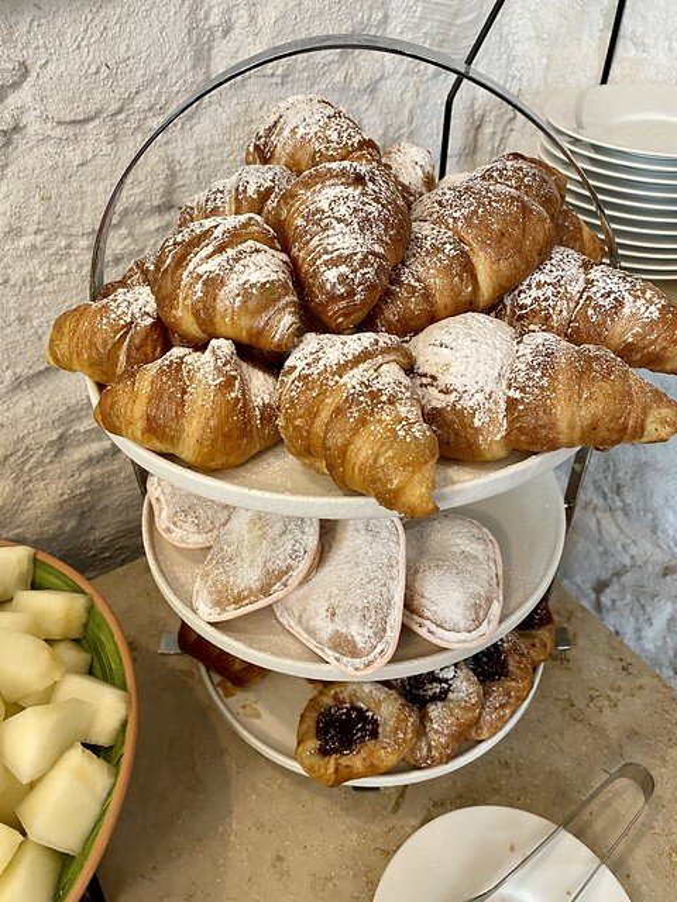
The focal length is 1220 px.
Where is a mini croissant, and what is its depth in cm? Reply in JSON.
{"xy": [195, 406], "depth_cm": 61.8}
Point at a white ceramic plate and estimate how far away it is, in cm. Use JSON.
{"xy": [319, 493], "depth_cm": 62.9}
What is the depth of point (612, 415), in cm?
63.0
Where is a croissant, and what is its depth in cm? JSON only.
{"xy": [473, 244], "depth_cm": 65.8}
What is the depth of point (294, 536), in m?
0.742
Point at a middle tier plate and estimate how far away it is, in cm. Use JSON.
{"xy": [413, 653], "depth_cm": 72.6}
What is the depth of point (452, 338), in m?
0.638
